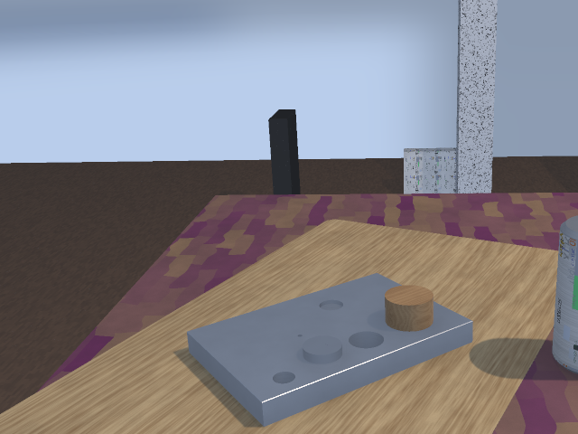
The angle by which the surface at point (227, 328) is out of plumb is 90 deg.
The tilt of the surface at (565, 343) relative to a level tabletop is 90 deg.
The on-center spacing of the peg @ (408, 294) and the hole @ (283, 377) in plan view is 0.140 m.
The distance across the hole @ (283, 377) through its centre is 0.018 m.
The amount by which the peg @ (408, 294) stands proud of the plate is 0.025 m.
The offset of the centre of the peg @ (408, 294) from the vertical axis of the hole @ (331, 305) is 0.080 m.
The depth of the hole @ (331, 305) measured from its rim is 0.004 m.
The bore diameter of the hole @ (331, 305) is 0.023 m.
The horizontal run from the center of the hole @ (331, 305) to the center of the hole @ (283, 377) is 0.134 m.
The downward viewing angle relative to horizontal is 18 deg.
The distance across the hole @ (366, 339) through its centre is 0.031 m.
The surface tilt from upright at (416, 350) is 0 deg.
